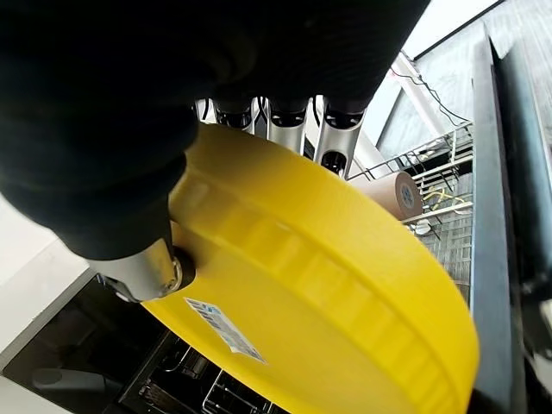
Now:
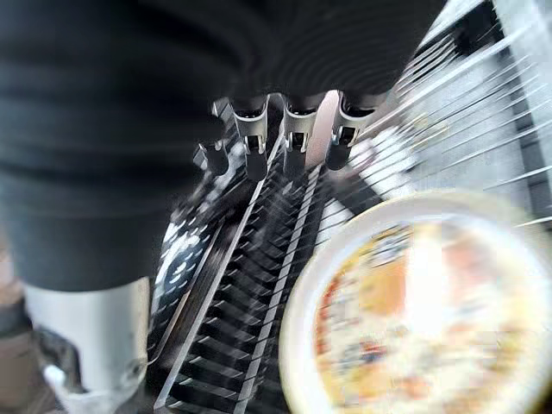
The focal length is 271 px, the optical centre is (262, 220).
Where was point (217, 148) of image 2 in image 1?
moved
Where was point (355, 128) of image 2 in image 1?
moved
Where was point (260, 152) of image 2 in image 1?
moved
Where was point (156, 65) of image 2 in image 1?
on the gripper
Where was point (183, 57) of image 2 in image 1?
on the gripper
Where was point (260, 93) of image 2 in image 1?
on the gripper
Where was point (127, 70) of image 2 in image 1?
on the gripper
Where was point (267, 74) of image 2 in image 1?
on the gripper
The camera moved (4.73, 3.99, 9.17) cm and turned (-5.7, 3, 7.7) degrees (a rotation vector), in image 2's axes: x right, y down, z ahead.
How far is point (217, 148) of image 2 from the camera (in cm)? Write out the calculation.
Same point in image 1: it moved, so can't triangulate
Depth: about 18.4 cm
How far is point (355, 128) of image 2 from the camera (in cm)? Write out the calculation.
Same point in image 1: it moved, so can't triangulate
Depth: about 14.9 cm
